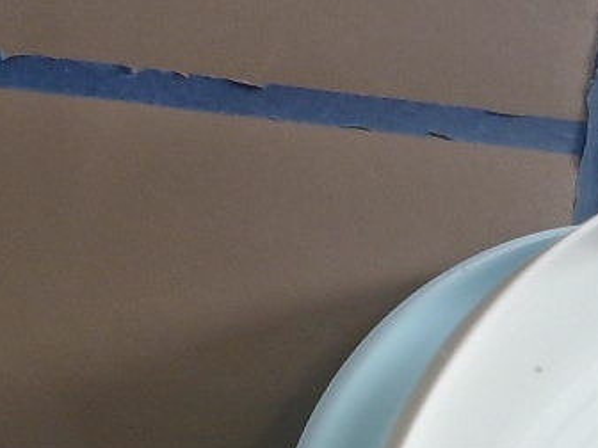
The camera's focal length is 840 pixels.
Prompt: How far into the scene is pixel (276, 432), counting from the camera? Tell me briefly.
Response: Around 225 mm.

Prompt: What depth does the camera see pixel (221, 246) at? Tell me briefly.
Response: Around 223 mm.

Prompt: Please give distance of pixel (221, 246) from pixel (194, 203). Tell me briefly.
Response: 13 mm or so.

